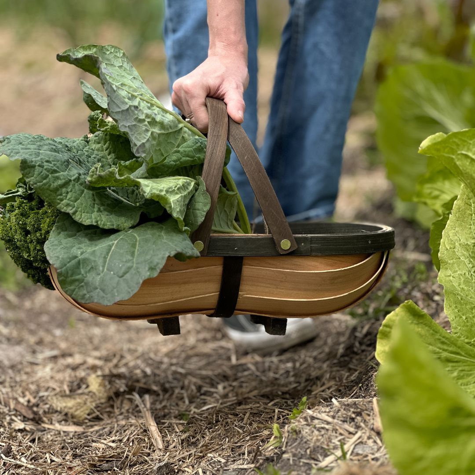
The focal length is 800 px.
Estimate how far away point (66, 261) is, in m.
0.92
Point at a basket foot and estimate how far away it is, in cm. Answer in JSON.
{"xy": [271, 324], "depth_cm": 106.9}
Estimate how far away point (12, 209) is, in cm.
99.6
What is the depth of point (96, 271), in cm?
92.2
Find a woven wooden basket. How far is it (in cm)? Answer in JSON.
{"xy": [256, 257], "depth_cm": 99.3}
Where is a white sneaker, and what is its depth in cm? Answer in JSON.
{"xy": [263, 338], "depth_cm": 140.2}
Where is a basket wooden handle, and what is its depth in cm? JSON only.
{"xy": [251, 171], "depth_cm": 99.1}
